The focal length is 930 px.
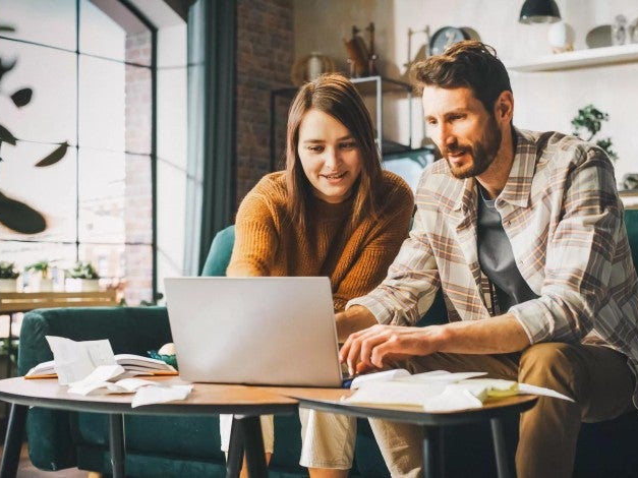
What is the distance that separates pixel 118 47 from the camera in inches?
221

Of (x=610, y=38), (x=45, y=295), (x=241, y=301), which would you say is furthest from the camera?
(x=610, y=38)

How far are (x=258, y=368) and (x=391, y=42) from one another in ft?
15.8

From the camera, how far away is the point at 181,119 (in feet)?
18.3

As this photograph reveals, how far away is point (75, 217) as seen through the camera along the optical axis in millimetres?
5168

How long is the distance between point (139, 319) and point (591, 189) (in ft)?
4.88

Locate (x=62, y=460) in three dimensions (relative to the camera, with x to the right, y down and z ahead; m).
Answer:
(-0.75, 0.64, 2.70)

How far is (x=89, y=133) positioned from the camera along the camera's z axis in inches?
208

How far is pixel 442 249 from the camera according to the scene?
2.00 metres

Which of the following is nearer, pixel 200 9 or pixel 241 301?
pixel 241 301

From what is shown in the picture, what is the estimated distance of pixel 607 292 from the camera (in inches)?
68.4

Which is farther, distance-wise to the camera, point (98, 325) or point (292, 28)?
point (292, 28)

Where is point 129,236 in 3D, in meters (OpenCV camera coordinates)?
(-1.14, -0.02, 5.58)

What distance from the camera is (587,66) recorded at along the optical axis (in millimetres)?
5379

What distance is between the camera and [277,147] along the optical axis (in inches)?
242

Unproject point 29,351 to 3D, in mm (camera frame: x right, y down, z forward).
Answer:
(-795, 308, 2547)

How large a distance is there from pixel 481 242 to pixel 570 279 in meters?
0.37

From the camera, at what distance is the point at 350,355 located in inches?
57.1

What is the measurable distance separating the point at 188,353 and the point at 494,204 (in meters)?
0.77

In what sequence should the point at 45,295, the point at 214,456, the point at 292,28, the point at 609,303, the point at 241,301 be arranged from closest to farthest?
the point at 241,301
the point at 609,303
the point at 214,456
the point at 45,295
the point at 292,28

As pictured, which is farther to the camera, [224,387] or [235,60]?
[235,60]

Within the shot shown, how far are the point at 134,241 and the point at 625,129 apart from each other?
2918 mm

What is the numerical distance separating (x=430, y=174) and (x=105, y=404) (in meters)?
1.00
